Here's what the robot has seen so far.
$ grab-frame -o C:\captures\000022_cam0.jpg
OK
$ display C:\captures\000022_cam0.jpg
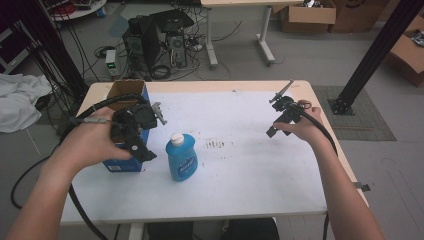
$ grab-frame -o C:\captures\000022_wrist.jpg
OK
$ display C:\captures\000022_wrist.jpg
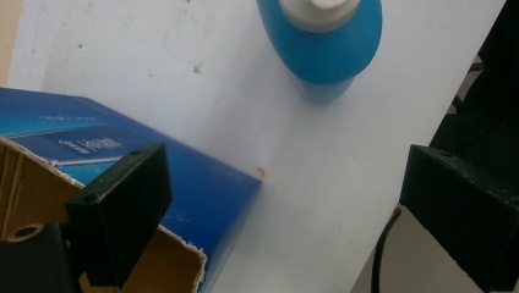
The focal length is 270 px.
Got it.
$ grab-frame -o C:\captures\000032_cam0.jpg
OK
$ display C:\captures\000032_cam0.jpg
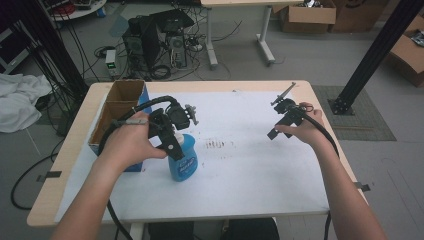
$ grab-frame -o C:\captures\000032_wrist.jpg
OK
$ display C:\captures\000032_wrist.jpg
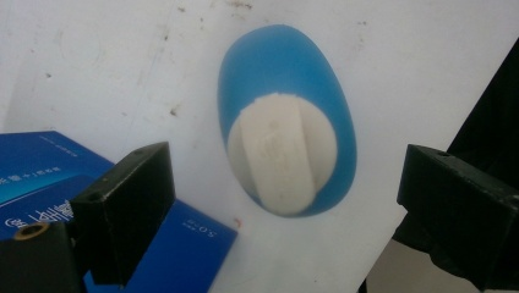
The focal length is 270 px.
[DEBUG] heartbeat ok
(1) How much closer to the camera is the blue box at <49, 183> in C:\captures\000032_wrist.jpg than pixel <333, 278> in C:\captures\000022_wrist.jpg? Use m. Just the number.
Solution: 0.080
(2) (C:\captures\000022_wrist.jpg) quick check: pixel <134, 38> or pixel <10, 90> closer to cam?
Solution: pixel <10, 90>
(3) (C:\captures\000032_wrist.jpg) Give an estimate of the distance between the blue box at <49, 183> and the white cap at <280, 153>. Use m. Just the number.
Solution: 0.234
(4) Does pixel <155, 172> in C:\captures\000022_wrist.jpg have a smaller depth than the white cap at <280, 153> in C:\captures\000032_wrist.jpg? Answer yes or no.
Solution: no
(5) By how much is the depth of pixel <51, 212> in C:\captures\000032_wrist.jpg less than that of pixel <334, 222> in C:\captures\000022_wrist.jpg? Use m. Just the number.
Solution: 0.099
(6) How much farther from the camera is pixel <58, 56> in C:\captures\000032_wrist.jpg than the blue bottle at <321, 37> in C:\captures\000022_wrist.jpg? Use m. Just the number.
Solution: 0.184
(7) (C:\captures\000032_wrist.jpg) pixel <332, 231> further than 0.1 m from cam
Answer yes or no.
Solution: yes
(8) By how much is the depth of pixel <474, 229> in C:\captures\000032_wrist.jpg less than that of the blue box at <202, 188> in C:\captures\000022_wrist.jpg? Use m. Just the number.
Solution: 0.149
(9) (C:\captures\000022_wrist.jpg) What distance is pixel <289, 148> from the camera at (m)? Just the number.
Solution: 0.290
